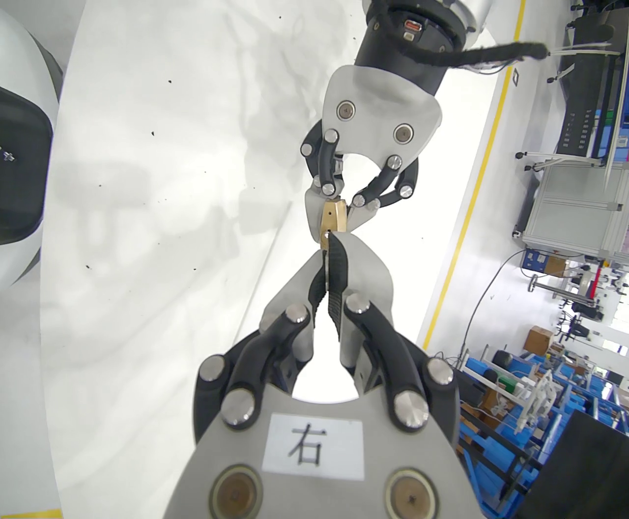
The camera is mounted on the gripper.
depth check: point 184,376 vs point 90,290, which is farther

point 184,376

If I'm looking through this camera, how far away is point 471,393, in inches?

~76.6 in

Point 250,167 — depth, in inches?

~10.0 in

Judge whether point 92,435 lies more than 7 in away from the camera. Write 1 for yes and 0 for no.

1

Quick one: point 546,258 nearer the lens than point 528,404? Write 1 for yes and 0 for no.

0

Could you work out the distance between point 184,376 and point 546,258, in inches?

~174.6 in

